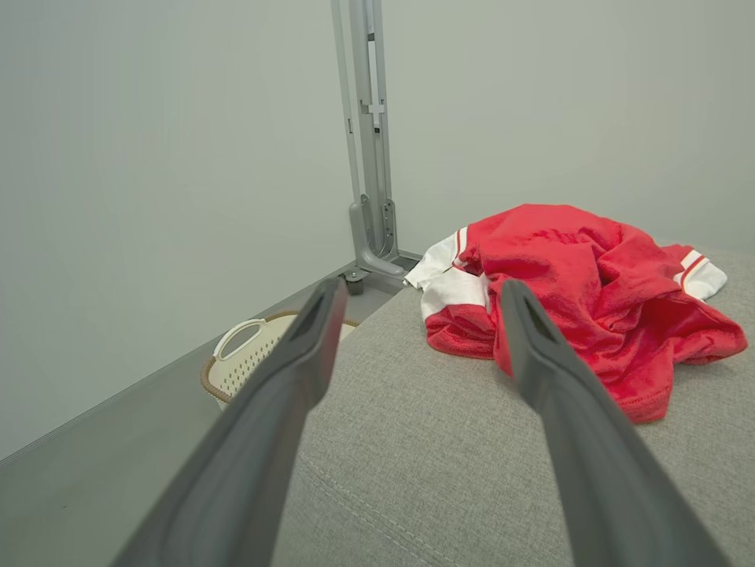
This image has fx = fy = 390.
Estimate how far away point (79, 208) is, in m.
0.60
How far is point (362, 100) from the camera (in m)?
0.98
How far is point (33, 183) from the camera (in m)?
0.55
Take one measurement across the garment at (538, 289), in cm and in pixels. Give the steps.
Physical size ~ 29.4 cm
Opposite edges: (429, 249), (725, 358)
Apparent size = sqrt((725 - 429)**2 + (358 - 249)**2) = 315 px
